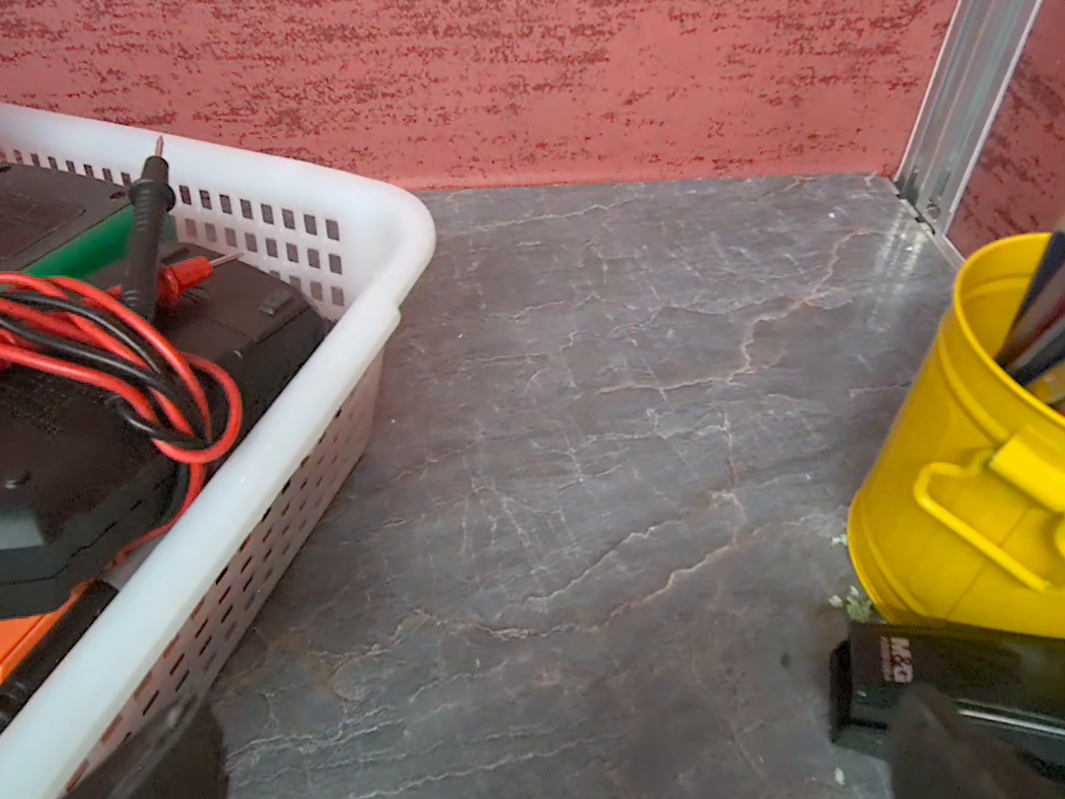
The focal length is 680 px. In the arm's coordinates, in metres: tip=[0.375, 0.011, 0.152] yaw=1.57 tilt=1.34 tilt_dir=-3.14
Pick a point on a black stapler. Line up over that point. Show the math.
Black stapler: at (1062, 697)
Where the gripper would land: below the image
Gap right in the image ≈ 0.142 m
Gap up in the image ≈ 0.049 m
Image right, in the arm's axes = (cos(yaw), sin(yaw)) = (cos(1.57), sin(1.57)) = (0.001, 1.000)
Image up, in the arm's axes = (-sin(yaw), cos(yaw)) = (-1.000, 0.001)
Move = gap right * image right + gap up * image up = 0.142 * (0.001, 1.000) + 0.049 * (-1.000, 0.001) = (-0.049, 0.142) m
Target = tip + move = (0.375, 0.011) + (-0.049, 0.142) = (0.326, 0.153) m
Length of the move = sqrt((-0.049)^2 + 0.142^2) = 0.150 m
Lined up before the move (within 0.02 m)? 0.150 >= 0.02, so no
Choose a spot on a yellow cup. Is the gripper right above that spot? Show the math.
Yellow cup: at (1062, 506)
Where the gripper would land: below the image
Gap right in the image ≈ 0.128 m
Gap up in the image ≈ 0.068 m
Image right, in the arm's axes = (cos(yaw), sin(yaw)) = (cos(1.57), sin(1.57)) = (0.001, 1.000)
Image up, in the arm's axes = (-sin(yaw), cos(yaw)) = (-1.000, 0.001)
Move = gap right * image right + gap up * image up = 0.128 * (0.001, 1.000) + 0.068 * (-1.000, 0.001) = (-0.068, 0.128) m
Target = tip + move = (0.375, 0.011) + (-0.068, 0.128) = (0.307, 0.139) m
Length of the move = sqrt((-0.068)^2 + 0.128^2) = 0.145 m
Lined up (within 0.02 m)? 0.145 >= 0.02, so no
